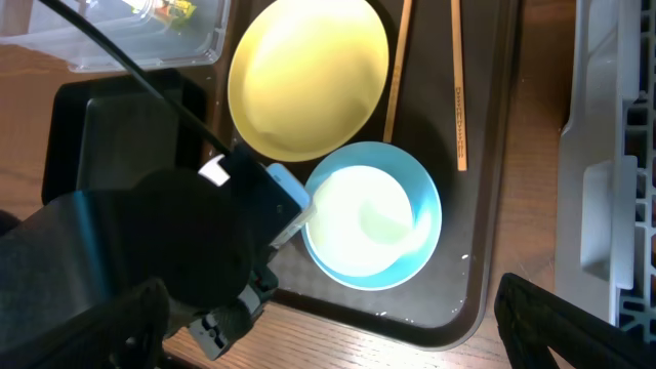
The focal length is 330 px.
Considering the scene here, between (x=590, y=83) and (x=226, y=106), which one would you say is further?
(x=226, y=106)

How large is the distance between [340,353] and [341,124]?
22.2 centimetres

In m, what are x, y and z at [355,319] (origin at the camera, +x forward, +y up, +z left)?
(0.312, -0.128, -0.029)

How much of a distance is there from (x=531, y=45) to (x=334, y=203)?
21.0cm

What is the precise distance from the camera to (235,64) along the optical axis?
14.83 inches

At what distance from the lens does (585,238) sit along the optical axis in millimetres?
202

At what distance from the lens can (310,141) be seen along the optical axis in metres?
0.35

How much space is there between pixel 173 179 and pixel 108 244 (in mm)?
37

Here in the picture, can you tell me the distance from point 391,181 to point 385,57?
5.69 inches

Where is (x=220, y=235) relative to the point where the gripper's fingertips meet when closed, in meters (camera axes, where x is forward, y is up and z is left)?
(0.042, 0.013, 0.043)

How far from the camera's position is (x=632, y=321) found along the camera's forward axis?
15.9cm

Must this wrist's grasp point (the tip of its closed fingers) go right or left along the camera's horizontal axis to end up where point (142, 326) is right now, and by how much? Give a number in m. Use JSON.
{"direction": "left", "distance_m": 0.046}

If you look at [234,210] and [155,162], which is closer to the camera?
[234,210]

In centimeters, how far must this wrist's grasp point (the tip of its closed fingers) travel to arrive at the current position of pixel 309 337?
26.7

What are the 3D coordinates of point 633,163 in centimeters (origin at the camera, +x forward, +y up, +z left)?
(16.4, 1.0, -15.4)

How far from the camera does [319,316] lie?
32.4 cm

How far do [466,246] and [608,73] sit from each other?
0.505ft

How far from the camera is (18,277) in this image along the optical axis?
0.10 metres

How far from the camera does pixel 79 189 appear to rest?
513mm

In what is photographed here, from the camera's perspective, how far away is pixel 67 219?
9.7 centimetres

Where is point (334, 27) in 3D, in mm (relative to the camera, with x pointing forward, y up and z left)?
(346, 163, -10)

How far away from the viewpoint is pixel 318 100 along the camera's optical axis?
0.35m

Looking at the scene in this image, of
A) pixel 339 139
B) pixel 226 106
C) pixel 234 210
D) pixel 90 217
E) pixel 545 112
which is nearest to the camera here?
pixel 90 217

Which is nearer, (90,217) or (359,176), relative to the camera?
(90,217)

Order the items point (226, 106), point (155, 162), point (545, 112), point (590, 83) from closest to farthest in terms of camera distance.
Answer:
point (590, 83) < point (545, 112) < point (226, 106) < point (155, 162)

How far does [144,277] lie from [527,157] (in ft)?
0.91

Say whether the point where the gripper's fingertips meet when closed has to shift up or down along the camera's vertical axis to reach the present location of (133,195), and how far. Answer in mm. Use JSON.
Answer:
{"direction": "up", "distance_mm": 31}
